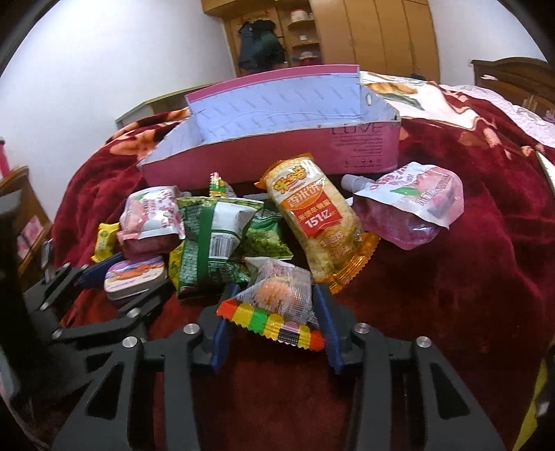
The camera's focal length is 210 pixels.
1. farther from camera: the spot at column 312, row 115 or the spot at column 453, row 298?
The spot at column 312, row 115, I'd say.
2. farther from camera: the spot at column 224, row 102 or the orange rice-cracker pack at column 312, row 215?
The spot at column 224, row 102, I'd say.
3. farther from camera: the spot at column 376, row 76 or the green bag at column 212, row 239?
The spot at column 376, row 76, I'd say.
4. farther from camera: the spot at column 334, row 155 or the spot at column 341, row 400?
The spot at column 334, row 155, I'd say.
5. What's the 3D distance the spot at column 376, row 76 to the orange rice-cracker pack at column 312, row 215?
About 91.5 cm, straight-line.
